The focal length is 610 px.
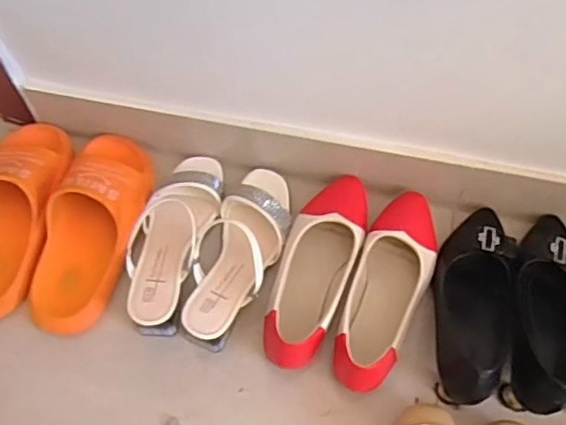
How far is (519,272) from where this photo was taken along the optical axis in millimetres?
692

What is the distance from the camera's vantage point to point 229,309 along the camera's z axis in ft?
2.188

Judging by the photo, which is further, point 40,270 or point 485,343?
point 40,270

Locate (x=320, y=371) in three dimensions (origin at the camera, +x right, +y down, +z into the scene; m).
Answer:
(0.042, 0.177, 0.675)

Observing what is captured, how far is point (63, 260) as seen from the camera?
0.708 metres

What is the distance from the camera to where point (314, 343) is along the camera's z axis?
25.53 inches

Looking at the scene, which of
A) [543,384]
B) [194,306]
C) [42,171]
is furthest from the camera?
[42,171]

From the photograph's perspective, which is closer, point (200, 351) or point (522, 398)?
point (522, 398)

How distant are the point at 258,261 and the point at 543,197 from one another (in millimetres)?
363

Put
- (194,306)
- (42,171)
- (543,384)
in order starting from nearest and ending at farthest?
1. (543,384)
2. (194,306)
3. (42,171)

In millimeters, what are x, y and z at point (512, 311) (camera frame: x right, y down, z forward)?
(250, 107, 661)

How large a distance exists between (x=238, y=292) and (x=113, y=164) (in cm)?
22.8

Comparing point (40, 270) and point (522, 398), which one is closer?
point (522, 398)

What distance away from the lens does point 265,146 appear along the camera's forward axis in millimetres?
786

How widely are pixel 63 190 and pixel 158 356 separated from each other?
222 mm

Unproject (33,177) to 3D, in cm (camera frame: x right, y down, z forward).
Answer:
(-29.8, -4.1, 72.4)

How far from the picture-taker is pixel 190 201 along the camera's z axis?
29.59 inches

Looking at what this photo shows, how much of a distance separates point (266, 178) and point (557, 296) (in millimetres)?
368

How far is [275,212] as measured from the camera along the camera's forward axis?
0.740 m

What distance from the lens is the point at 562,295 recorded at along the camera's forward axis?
2.264 feet

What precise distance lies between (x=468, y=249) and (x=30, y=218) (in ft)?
1.701

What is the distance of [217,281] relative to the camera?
2.268 ft

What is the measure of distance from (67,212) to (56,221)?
0.017 meters
